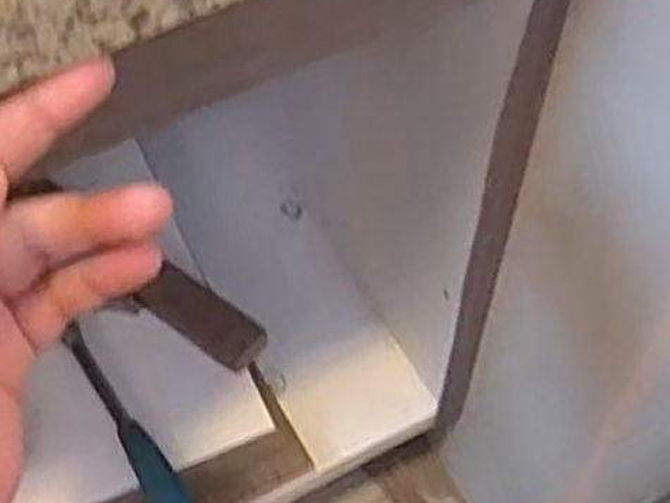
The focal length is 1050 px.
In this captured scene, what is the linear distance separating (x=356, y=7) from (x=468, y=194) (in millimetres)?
197

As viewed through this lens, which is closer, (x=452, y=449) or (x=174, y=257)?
(x=174, y=257)

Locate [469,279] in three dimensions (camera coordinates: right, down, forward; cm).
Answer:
(7.9, 1.7, 62.0)

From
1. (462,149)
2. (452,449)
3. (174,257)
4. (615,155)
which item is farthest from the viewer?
(452,449)

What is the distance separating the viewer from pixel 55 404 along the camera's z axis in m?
0.724

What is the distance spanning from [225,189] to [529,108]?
0.424 m

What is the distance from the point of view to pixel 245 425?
2.377 feet

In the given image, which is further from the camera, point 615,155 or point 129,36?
point 615,155

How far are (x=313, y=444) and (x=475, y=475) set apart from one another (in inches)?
7.25

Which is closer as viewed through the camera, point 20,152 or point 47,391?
point 20,152

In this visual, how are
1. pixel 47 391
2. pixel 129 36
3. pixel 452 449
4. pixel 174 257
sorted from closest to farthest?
pixel 129 36 < pixel 47 391 < pixel 174 257 < pixel 452 449

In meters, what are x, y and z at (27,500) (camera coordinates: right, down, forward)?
(-0.206, 0.167, 0.690)

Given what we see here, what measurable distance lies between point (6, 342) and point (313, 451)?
1.517 ft

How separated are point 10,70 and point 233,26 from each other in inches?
4.05

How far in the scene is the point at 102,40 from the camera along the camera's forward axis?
0.997 feet

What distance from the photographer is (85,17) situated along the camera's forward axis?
0.295 metres

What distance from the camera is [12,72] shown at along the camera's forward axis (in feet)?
0.971

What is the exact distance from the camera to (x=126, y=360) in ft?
2.494

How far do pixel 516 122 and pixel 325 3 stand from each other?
16.2cm

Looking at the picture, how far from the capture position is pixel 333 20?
1.285ft

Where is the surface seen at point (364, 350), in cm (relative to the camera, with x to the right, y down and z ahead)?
(2.3, 7.6, 80.0)

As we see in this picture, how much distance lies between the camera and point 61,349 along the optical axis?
2.429 ft

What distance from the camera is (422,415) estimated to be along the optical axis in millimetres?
777
